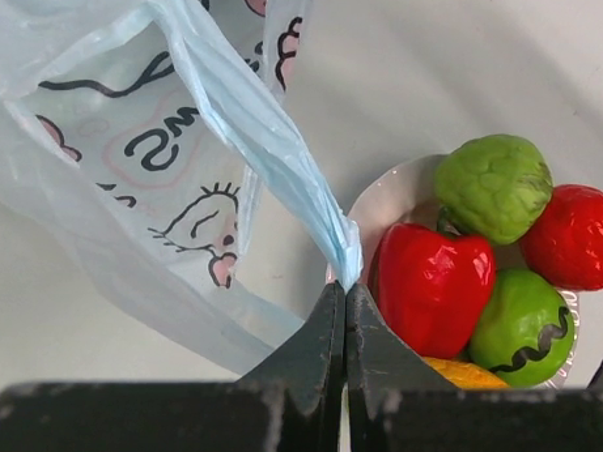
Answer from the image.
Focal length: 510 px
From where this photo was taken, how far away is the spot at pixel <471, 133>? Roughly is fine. Around 42 centimeters.
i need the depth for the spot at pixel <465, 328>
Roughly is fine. Around 30 centimeters.
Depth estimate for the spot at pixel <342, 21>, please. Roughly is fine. Around 41 centimeters.
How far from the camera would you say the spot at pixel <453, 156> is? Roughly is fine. Around 33 centimeters.
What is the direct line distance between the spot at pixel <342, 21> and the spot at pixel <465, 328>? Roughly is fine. Around 26 centimeters.
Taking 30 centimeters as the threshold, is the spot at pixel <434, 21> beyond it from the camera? Yes.
